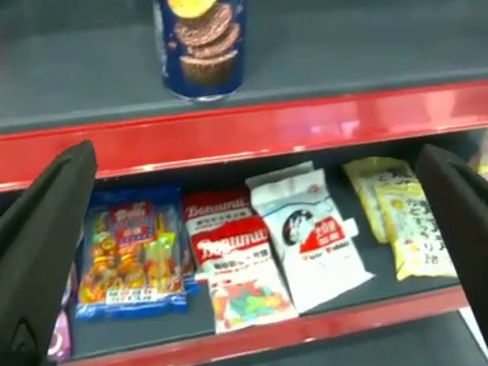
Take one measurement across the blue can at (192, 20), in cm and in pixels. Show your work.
Real size ≈ 6.2 cm
Edges: (155, 20), (245, 20)
Apparent size = 245 - 155 = 90 px
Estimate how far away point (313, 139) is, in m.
0.328
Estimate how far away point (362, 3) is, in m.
0.446
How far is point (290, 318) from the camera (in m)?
0.624
